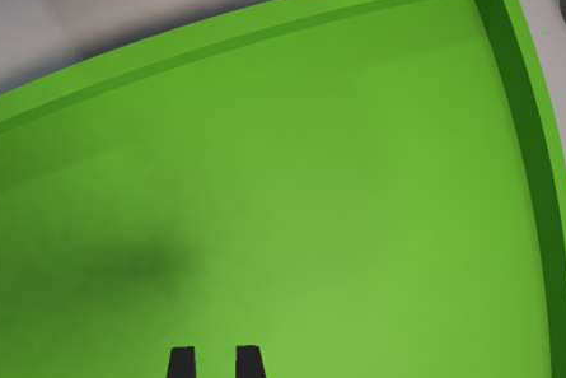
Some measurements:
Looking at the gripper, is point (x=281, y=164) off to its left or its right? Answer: Right
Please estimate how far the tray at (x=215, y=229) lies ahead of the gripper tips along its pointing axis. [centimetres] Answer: About 4.6 cm
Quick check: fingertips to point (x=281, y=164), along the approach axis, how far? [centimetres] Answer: About 5.6 cm
